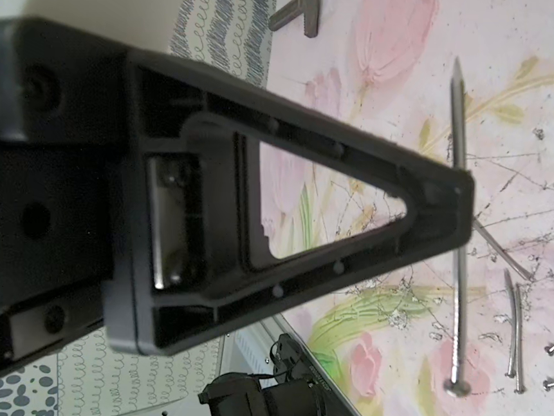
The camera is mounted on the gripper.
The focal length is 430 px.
Estimate the camera's range to the point at (443, 124).
Answer:
0.353 m.
Give me the range from the camera to the point at (237, 169).
Answer:
0.121 m.
Less than 0.06 m from the camera: is that where the point at (105, 163) is? Write 1 for yes and 0 for no.
Answer:
0
Verify: the point at (496, 415) has smaller depth from the camera than the point at (372, 260). Write 1 for yes and 0 for no.
Answer:
0
